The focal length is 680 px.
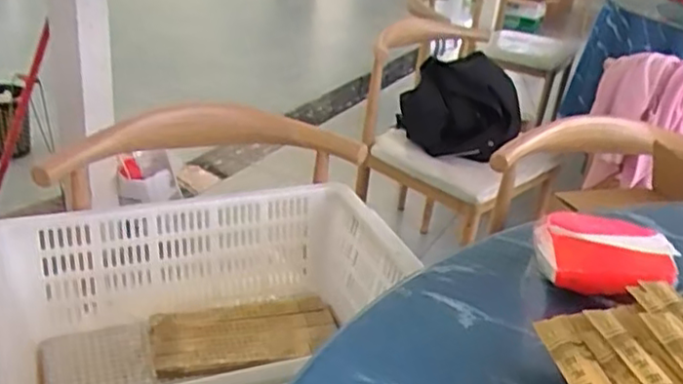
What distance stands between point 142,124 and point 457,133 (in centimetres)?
89.6

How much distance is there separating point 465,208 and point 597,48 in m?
1.087

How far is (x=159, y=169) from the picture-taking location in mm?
2017

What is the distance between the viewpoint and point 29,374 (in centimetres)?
96.1

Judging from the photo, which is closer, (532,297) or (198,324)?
(532,297)

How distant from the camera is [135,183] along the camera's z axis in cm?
203.8

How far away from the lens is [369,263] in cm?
115.2

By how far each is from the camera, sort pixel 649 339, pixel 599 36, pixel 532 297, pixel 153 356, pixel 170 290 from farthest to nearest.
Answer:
pixel 599 36 > pixel 170 290 > pixel 153 356 > pixel 532 297 > pixel 649 339

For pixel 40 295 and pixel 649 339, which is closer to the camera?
pixel 649 339

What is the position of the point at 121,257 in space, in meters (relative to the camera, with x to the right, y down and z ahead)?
(-0.335, 0.100, 1.028)

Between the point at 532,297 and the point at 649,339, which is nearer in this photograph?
the point at 649,339

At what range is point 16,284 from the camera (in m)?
0.986

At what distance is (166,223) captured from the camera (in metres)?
1.028

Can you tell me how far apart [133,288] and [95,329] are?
0.082 m

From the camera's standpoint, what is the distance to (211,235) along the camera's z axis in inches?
41.72

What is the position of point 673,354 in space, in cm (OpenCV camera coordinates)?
(24.2, 11.8, 49.2)

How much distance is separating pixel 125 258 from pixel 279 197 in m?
0.253

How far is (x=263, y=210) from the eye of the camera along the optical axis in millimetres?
1064

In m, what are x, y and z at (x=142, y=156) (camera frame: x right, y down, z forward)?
(-0.613, -0.110, 2.087)

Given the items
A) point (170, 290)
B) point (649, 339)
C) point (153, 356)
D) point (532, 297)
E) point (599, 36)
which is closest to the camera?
point (649, 339)

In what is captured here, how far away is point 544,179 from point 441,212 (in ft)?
1.615

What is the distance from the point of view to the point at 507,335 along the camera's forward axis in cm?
59.4

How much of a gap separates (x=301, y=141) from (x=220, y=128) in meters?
0.139
